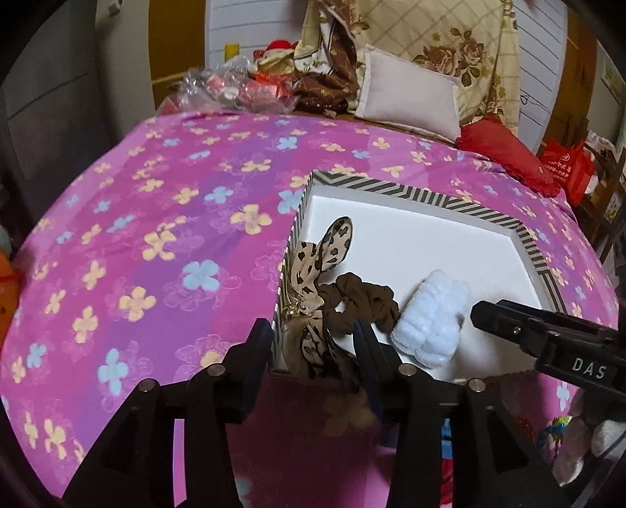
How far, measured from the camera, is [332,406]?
0.147 meters

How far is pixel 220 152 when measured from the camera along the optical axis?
38.1cm

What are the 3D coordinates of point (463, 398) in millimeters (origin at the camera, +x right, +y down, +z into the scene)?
(51, 46, 60)

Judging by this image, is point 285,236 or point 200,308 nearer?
point 200,308

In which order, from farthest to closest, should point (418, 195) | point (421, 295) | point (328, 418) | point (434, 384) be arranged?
1. point (418, 195)
2. point (421, 295)
3. point (328, 418)
4. point (434, 384)

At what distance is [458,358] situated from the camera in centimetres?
17.0

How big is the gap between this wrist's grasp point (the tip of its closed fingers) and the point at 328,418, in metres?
0.074

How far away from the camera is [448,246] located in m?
0.259

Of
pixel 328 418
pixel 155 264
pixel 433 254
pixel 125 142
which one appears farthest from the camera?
pixel 125 142

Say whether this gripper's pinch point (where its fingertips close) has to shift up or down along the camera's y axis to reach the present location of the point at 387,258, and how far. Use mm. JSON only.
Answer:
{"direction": "up", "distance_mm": 39}

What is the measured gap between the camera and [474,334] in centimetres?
18.5

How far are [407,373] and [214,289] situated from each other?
176 mm

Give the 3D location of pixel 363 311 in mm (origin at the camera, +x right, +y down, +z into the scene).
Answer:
(34, 33, 160)

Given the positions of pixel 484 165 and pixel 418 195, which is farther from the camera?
pixel 484 165

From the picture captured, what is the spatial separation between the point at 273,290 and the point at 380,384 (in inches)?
5.74

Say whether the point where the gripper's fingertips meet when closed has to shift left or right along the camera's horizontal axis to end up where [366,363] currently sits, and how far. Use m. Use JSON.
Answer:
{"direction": "right", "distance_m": 0.022}

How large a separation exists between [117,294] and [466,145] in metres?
0.957

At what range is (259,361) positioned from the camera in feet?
0.294

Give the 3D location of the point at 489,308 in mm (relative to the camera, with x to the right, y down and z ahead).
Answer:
(115, 30, 124)

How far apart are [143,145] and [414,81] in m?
0.904

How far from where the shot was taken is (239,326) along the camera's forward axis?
0.595 feet

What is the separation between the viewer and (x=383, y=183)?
0.897ft

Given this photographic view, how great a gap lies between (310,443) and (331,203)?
0.825 ft

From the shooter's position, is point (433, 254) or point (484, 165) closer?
point (433, 254)

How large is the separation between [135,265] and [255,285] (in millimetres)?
141

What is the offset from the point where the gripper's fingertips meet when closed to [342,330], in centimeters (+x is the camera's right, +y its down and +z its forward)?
(2.0, 1.1, 2.5)

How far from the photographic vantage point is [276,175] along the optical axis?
33.5 centimetres
